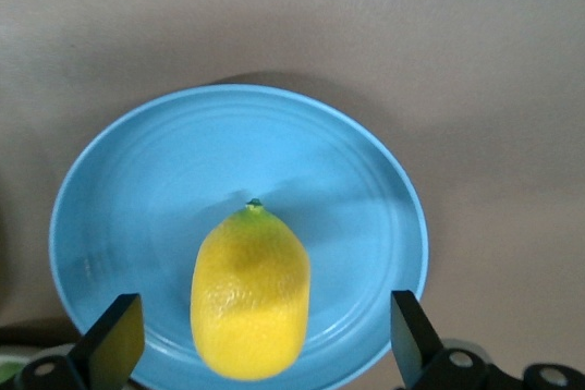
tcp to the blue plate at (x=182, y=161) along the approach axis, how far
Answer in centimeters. Around 6.4cm.
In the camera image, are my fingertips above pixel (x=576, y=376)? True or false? True.
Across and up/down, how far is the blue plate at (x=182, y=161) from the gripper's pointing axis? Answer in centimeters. Left: 4.8cm; up: 4.4cm.
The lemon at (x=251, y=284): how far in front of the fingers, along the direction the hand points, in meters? Around 0.022m.
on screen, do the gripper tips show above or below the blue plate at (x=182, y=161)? Below.
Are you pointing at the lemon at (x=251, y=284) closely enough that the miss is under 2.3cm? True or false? True.
